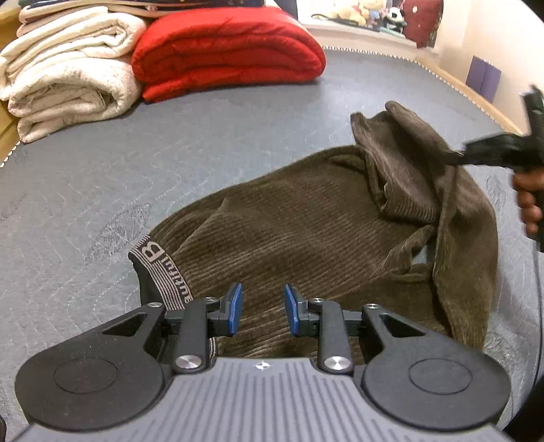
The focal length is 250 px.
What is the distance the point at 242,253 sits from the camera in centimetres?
28.8

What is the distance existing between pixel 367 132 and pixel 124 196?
1.549 ft

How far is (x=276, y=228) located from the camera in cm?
31.4

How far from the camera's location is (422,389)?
0.044m

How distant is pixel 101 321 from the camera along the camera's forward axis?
0.802 ft

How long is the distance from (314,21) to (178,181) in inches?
45.39

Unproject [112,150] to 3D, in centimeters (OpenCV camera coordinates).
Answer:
(-34.3, -16.7, 46.7)

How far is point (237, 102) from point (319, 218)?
0.420m

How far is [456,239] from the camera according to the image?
0.868 feet

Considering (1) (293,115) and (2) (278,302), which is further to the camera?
(1) (293,115)

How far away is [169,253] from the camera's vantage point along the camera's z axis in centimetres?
28.2

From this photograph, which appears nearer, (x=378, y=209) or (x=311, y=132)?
(x=378, y=209)

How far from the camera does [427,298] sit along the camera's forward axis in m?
0.248

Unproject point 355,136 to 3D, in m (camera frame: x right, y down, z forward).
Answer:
(0.179, -0.182, 0.467)

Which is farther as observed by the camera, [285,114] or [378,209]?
[285,114]

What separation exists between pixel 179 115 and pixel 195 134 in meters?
0.121

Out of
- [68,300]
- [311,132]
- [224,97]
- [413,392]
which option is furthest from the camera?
[224,97]

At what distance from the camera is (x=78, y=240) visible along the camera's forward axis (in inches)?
12.54

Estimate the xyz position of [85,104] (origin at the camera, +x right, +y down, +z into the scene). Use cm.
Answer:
(-51.1, -34.1, 51.1)

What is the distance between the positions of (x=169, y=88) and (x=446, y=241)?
0.713 meters

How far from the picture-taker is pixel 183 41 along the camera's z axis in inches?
18.90

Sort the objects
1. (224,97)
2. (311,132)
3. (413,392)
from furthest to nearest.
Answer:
(224,97), (311,132), (413,392)

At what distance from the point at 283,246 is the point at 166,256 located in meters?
0.137
